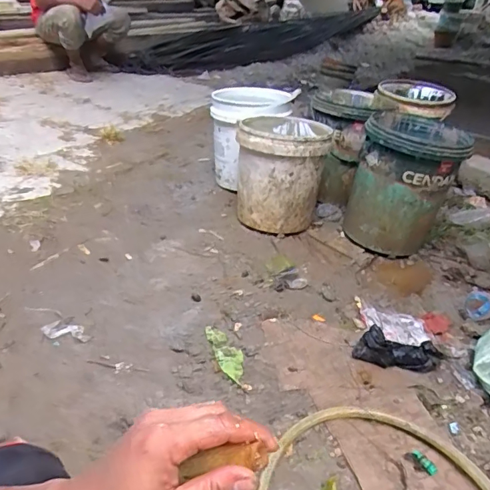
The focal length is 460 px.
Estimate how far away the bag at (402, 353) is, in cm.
105.4
